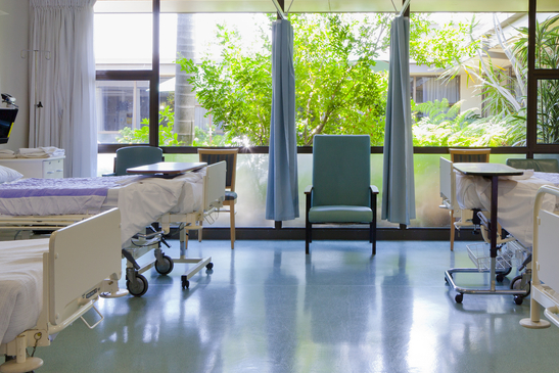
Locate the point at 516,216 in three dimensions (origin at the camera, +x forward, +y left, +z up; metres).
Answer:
(3.61, -1.46, -0.18)

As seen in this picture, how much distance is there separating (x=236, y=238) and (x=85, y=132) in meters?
1.80

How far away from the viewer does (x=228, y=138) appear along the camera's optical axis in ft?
20.1

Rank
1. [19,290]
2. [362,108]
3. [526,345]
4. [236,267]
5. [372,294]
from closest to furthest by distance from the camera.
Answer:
[19,290]
[526,345]
[372,294]
[236,267]
[362,108]

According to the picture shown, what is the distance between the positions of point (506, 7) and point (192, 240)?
3.93 metres

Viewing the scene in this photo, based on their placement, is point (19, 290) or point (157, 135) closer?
point (19, 290)

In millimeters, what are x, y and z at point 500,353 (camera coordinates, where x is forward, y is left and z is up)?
(3002, -1106, -826)

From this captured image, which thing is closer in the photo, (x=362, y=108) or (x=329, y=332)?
(x=329, y=332)

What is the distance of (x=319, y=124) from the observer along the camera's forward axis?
612 centimetres

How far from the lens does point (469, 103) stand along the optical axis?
5.88 m

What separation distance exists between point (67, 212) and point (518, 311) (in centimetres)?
291

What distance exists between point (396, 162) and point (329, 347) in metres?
2.82

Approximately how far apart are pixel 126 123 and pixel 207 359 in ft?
12.2

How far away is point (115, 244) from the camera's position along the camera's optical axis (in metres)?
2.64

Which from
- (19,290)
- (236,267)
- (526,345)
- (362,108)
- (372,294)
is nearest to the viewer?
(19,290)

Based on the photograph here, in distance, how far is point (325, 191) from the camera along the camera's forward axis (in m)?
5.69

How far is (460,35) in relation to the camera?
5846 mm

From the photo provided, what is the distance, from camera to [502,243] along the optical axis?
392cm

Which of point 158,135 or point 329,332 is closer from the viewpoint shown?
point 329,332

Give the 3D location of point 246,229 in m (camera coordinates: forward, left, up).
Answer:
(6.03, 0.32, -0.42)

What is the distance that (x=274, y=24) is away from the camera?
18.3 ft

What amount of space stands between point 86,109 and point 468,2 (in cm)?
396

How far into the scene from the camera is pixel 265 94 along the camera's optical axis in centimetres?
606
